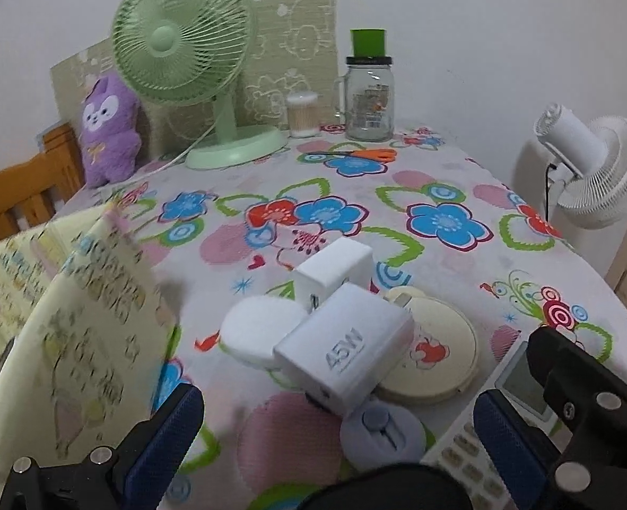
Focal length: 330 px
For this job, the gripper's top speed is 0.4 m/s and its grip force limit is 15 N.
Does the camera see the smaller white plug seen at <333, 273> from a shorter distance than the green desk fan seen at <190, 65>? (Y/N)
Y

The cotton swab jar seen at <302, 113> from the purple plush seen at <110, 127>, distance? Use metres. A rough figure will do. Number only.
0.34

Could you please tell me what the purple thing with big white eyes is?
A plush toy

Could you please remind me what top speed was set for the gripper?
The gripper's top speed is set to 0.4 m/s.

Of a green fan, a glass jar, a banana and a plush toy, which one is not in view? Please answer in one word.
Banana

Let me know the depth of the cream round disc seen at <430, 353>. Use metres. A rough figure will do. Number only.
0.16

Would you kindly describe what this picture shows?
A robot gripper is over a table with a floral cloth, holding white chargers, round cases and other small items, with fans and a jar further back.

